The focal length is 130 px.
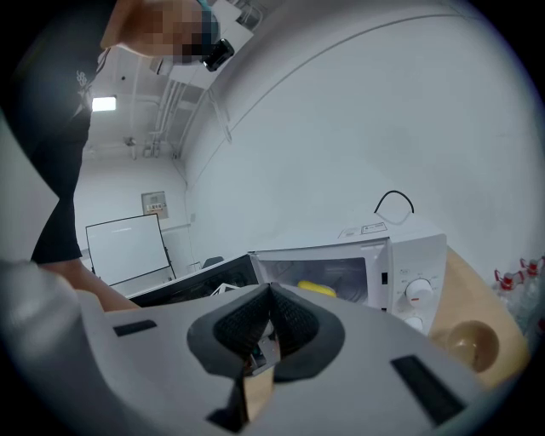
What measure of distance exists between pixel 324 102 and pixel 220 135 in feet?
3.671

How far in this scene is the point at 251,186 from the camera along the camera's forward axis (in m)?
1.038

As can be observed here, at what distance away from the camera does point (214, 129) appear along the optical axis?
4.231ft

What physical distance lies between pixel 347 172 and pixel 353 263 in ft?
1.486

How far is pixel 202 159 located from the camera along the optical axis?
154.9 centimetres

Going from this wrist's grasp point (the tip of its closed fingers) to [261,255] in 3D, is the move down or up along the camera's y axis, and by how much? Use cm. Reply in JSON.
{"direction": "down", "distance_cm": 4.9}

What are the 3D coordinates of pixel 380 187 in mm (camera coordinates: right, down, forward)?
(522, -143, 503)

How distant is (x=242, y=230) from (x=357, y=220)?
37.54 inches

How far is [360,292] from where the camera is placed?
1.001ft

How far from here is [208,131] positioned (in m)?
1.384

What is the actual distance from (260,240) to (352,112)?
107.8cm

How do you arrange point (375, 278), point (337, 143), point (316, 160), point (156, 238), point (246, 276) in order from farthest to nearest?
point (156, 238) > point (316, 160) > point (337, 143) > point (246, 276) > point (375, 278)

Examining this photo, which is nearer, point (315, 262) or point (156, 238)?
point (315, 262)

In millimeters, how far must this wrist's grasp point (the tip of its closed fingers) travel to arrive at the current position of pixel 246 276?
255

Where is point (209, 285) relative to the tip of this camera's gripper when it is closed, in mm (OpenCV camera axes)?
(-143, 112, 165)

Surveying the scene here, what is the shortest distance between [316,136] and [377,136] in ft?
1.087

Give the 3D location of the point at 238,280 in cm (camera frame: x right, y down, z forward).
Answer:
(-8.8, 16.8, 31.6)

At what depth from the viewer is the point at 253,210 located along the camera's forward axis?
106.6cm

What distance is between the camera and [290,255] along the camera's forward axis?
27.1 cm

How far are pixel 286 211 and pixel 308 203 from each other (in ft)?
0.560

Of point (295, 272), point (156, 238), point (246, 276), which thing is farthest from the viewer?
point (156, 238)

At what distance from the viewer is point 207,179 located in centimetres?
151.4

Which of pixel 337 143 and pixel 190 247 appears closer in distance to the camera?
pixel 337 143

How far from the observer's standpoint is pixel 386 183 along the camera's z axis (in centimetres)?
48.2

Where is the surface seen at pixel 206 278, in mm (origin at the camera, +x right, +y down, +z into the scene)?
(-156, 144, 270)

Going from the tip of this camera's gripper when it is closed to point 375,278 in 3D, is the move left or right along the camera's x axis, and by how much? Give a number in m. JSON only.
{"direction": "right", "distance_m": 0.177}

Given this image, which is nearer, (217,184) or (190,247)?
(217,184)
